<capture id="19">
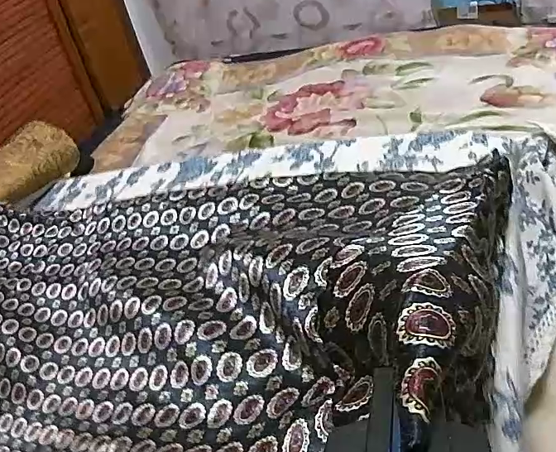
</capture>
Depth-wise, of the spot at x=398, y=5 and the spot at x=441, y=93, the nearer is the spot at x=441, y=93.
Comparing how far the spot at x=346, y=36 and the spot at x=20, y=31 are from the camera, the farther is the spot at x=346, y=36.
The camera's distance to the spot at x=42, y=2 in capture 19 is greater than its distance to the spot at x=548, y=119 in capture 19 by 0.5 m.
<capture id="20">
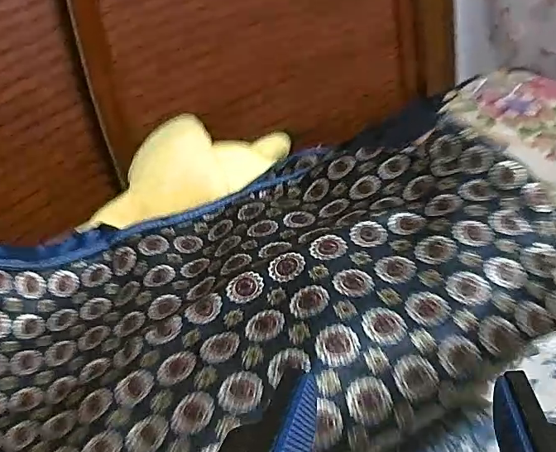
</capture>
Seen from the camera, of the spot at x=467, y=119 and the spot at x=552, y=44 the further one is the spot at x=552, y=44.
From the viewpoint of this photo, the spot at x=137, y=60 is 0.8 m away.
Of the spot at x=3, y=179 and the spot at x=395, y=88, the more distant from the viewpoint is the spot at x=395, y=88.
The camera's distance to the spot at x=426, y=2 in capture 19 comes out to 1.9 m.
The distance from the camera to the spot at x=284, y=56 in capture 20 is 1.0 m.
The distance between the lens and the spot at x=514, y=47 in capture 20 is 1.8 m.
